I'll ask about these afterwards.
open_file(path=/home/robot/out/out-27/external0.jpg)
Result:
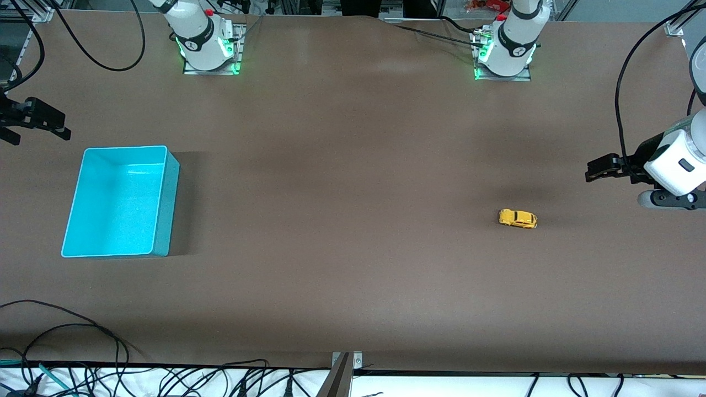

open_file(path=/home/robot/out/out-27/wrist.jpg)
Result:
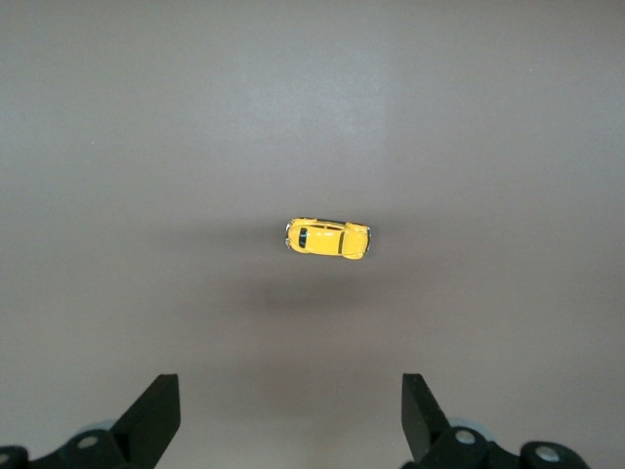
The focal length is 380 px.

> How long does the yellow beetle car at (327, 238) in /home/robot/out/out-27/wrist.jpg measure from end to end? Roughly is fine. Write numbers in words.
Eleven centimetres.
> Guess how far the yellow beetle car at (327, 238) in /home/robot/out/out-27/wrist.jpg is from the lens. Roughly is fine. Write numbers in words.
Forty-nine centimetres.
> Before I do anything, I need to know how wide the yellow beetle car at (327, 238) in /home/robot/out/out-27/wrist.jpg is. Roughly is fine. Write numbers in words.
Four centimetres.
